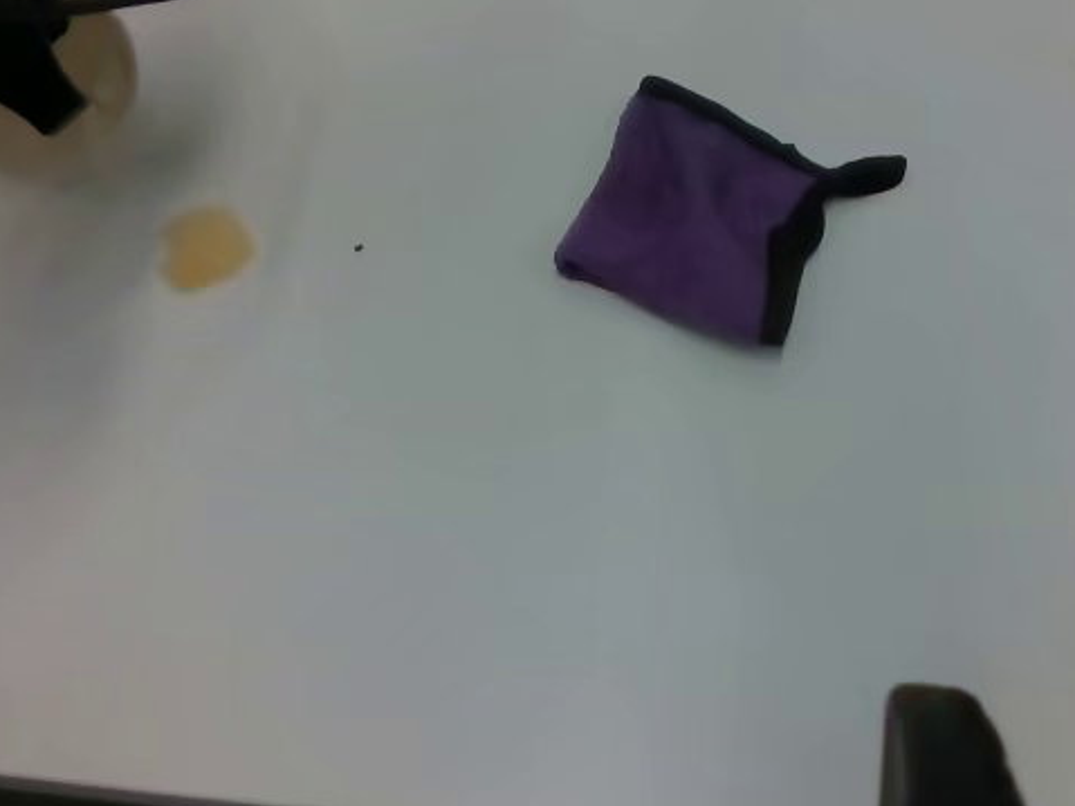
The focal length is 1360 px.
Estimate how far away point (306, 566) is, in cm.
52.2
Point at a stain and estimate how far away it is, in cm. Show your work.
Position in the image: (209, 245)
Opposite edges: (164, 248), (252, 248)
Size in pixels = 252 - 164 = 88 px
Physical size ≈ 3.7 cm
Depth = focal length × physical size / size in pixels = 1360 × 3.7 / 88 = 57.2 cm
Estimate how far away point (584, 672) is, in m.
0.50
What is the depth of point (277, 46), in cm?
65.7
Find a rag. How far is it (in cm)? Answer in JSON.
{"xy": [696, 236], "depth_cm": 59.4}
